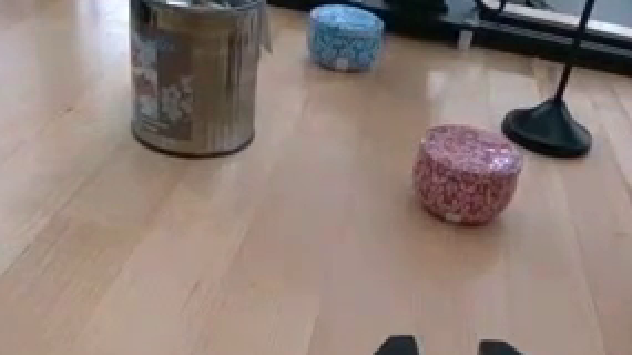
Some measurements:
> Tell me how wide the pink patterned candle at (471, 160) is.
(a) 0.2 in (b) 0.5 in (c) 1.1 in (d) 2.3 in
(d)
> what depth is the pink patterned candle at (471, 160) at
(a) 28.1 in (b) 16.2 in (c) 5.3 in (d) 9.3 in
(b)
